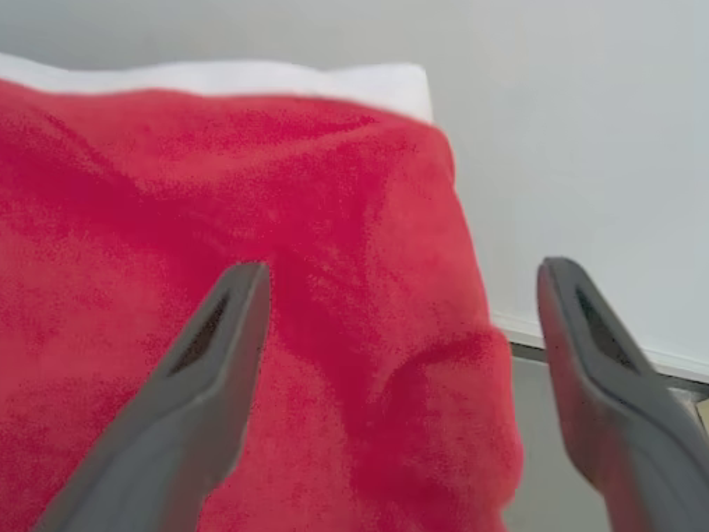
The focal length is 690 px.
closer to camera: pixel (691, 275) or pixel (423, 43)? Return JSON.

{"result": "pixel (423, 43)"}

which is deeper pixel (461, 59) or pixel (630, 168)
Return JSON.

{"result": "pixel (630, 168)"}

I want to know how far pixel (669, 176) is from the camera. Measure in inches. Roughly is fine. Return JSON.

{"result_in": 18}

